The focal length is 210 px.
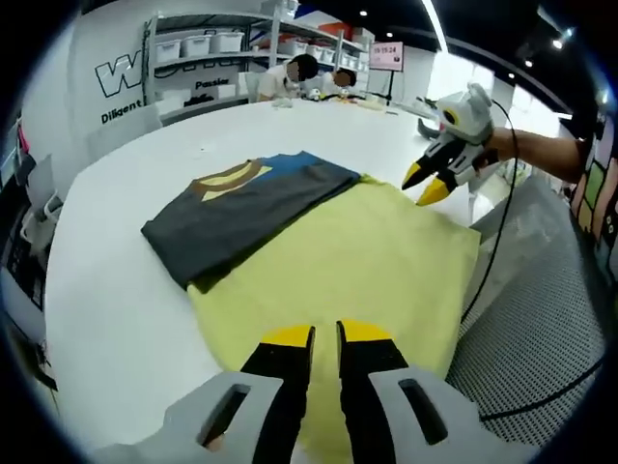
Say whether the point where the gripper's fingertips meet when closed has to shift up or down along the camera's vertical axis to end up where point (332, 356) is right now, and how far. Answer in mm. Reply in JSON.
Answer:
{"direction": "down", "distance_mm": 48}

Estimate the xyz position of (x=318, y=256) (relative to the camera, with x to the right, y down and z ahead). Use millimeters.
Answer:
(5, 26, 217)

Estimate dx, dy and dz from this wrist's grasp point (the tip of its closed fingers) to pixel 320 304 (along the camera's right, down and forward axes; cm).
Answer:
(0.8, 1.4, 5.2)

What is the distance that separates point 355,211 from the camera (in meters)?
0.28

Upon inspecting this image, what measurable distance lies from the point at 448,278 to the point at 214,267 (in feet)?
0.85

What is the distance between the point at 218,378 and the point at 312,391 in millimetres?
100

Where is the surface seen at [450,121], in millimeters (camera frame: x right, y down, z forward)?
(188, -152, 204)

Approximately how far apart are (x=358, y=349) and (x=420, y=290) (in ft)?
0.48

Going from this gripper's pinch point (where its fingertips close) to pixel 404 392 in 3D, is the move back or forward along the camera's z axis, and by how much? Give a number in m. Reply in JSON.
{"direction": "back", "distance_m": 0.076}

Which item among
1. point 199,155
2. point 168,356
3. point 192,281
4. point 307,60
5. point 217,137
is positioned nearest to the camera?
point 168,356

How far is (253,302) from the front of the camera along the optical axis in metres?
0.17

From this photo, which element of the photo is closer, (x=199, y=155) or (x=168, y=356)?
(x=168, y=356)

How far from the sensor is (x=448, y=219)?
0.949 feet

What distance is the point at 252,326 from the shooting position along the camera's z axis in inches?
6.02

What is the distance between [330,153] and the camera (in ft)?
1.43

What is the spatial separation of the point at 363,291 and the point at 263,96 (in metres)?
1.81

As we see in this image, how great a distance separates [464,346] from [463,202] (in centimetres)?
31.5

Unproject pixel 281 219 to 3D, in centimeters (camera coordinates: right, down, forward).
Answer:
(-3.9, -1.5, 24.7)

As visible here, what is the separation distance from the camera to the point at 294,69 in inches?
49.82

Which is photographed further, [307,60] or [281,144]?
[307,60]

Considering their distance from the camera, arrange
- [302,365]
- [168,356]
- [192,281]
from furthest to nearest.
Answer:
[192,281]
[168,356]
[302,365]

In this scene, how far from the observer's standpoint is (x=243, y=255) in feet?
0.68

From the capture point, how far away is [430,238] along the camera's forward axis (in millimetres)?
253

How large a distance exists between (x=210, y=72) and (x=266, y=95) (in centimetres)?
138.4

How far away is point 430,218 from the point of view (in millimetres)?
286

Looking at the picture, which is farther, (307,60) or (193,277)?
(307,60)

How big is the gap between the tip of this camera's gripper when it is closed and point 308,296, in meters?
0.06
